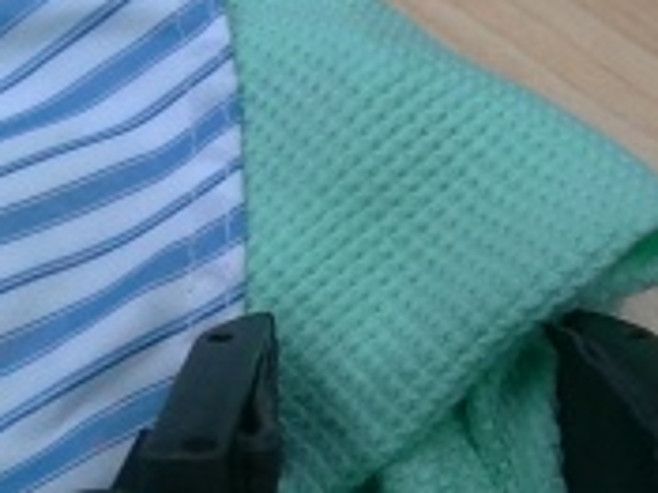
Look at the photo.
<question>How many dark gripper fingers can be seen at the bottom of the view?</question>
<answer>Two dark gripper fingers can be seen.</answer>
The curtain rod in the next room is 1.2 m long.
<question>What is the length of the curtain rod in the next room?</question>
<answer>1.2 m</answer>
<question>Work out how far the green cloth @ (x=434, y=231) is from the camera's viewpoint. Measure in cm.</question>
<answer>9.3</answer>
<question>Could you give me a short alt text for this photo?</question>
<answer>A robot gripper over a textured green cloth and a blue-and-white striped cloth on a wood-look surface.</answer>
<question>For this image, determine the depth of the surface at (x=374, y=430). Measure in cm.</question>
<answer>8.7</answer>
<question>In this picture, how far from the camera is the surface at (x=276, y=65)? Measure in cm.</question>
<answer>10.9</answer>
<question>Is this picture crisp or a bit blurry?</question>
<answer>It is a bit blurry, with soft detail throughout.</answer>
